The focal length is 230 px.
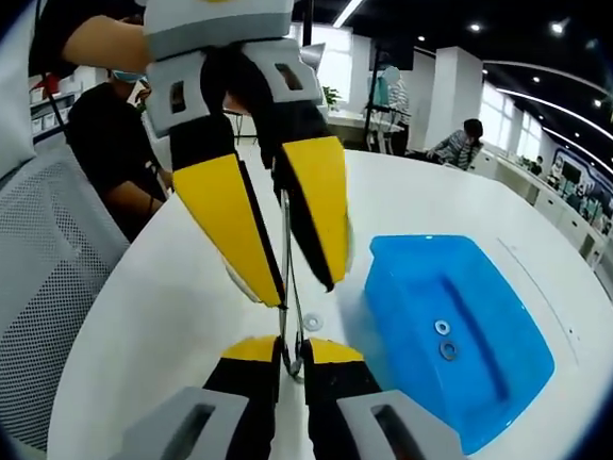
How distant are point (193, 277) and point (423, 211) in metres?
0.354

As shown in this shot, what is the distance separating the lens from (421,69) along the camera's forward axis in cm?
326.4

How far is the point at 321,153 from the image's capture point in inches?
2.86

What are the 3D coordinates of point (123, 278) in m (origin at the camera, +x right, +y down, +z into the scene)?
(-0.185, 0.048, 0.169)

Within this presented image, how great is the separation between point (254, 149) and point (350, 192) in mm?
338

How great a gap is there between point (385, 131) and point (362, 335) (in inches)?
89.08

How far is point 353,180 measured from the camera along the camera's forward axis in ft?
1.407

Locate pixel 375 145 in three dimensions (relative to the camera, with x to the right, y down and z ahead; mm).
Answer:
(737, -902, 2204)

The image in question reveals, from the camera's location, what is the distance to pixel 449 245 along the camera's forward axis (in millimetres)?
189

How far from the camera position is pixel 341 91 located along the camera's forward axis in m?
3.668

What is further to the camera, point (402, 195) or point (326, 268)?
point (402, 195)

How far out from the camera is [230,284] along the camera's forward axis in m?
0.187

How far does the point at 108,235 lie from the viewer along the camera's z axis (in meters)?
0.187

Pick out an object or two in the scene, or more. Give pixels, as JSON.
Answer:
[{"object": "container", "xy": [485, 392]}]

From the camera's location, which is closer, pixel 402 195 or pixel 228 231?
pixel 228 231

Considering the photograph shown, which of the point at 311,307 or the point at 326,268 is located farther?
the point at 311,307

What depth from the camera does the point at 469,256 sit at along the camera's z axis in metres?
0.182

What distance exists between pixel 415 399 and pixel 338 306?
101 mm
